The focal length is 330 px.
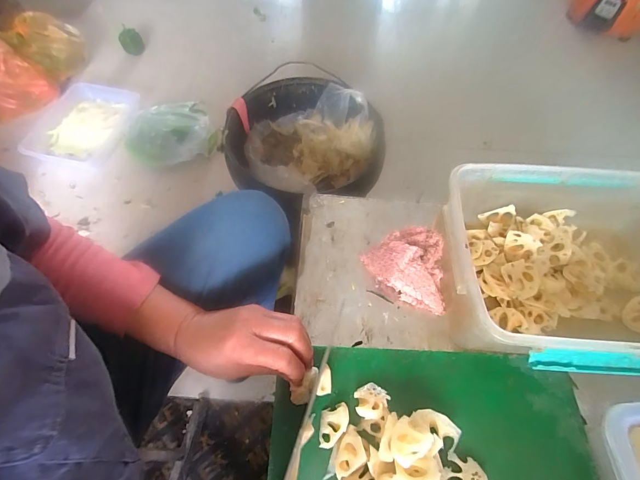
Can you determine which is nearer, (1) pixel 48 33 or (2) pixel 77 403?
(2) pixel 77 403

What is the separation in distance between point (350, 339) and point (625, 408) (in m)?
0.262

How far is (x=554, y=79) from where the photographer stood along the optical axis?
159.4cm

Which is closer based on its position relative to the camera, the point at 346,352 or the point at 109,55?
the point at 346,352

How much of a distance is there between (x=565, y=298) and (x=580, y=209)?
134 mm

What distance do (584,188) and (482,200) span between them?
0.119 meters

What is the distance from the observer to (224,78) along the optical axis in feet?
5.420

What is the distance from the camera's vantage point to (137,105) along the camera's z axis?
3.440 feet

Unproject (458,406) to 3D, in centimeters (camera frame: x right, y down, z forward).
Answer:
(14.8, 17.7, 34.9)

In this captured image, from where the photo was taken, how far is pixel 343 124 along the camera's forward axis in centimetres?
69.9

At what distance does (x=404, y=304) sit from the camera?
16.28 inches

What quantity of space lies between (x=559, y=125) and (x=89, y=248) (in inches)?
87.82

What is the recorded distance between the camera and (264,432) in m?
0.693

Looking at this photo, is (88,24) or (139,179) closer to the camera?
(139,179)

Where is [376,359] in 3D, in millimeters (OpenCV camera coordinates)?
(63, 133, 363)

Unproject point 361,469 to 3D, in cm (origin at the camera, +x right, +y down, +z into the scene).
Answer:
(4.0, 21.8, 31.0)

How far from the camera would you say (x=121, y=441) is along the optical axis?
0.758 ft

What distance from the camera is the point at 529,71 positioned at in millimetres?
1601

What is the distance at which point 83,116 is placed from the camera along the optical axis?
3.433 feet

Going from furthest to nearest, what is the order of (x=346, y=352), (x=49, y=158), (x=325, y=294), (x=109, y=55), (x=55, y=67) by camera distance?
(x=109, y=55) > (x=55, y=67) > (x=49, y=158) > (x=325, y=294) > (x=346, y=352)

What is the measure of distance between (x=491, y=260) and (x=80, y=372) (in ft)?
1.393

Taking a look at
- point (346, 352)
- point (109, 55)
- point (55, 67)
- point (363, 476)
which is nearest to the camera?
point (363, 476)

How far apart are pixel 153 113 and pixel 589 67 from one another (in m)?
1.880
